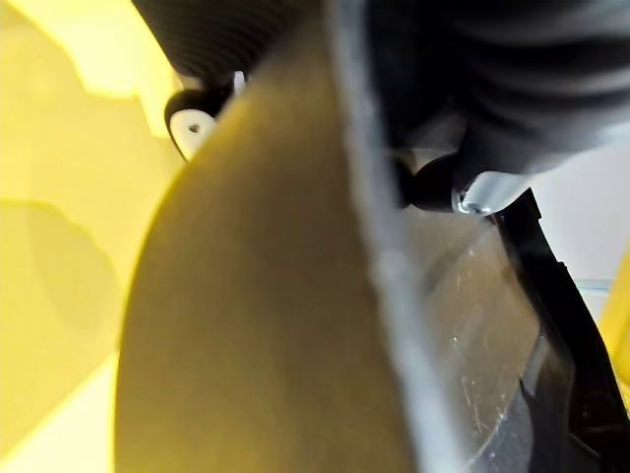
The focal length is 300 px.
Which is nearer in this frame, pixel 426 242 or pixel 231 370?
pixel 231 370

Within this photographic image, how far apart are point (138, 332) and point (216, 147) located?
2.02 inches

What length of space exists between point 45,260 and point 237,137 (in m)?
0.10

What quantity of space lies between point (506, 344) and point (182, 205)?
0.11 metres

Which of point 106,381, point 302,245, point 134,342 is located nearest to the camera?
point 302,245

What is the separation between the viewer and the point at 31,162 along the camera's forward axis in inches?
3.93

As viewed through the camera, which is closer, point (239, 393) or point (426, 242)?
point (239, 393)

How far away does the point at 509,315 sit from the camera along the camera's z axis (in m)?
0.11

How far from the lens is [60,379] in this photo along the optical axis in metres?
0.12

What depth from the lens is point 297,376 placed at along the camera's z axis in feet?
0.17

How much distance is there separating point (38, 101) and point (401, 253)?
0.432 feet

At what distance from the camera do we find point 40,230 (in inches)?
4.15

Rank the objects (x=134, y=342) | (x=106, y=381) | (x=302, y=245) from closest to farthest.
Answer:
(x=302, y=245)
(x=134, y=342)
(x=106, y=381)

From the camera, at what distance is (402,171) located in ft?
0.25

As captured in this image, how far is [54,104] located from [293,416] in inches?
5.39

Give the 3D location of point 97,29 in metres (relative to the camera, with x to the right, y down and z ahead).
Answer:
(-0.097, -0.092, 0.125)

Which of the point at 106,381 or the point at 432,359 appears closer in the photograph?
the point at 432,359

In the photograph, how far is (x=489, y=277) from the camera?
10.8cm

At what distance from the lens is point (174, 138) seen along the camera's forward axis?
0.08m

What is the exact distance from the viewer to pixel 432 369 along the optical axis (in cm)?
6.4

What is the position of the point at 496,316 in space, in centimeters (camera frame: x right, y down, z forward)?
(6.0, 2.5, 10.3)

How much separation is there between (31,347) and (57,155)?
2.78 inches

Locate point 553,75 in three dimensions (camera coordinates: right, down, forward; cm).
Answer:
(2.7, -2.0, 3.4)
